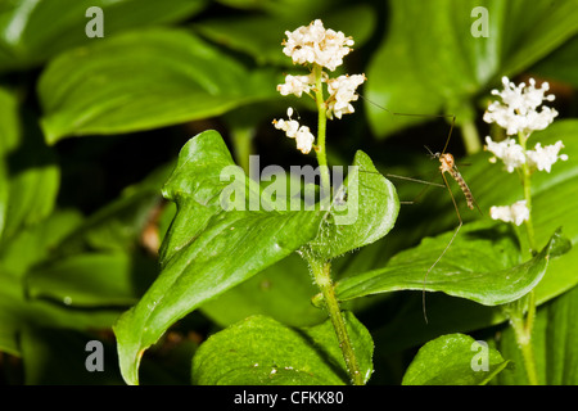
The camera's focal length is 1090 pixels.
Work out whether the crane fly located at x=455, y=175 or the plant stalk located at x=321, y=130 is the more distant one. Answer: the crane fly
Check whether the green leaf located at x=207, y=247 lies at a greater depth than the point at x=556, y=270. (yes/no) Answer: no
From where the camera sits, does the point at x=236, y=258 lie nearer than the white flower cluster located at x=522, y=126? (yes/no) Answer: yes
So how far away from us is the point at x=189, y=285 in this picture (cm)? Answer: 19.7 centimetres
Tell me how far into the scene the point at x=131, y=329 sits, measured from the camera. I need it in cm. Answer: 19.6 centimetres
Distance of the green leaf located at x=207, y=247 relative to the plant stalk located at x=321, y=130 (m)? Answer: 0.031 metres
